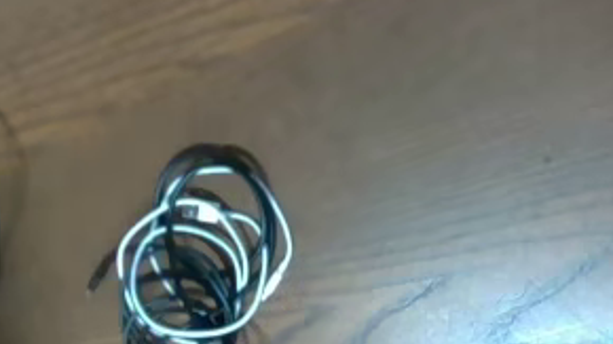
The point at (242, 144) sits 46.8 cm from the camera.
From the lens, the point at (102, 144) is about 50.8 cm away.
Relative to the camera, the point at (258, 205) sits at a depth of 46.5 cm.
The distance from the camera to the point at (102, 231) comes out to 51.8 cm.
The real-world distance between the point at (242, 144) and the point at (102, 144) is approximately 11.7 cm.
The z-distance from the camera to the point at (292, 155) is 45.5 cm.
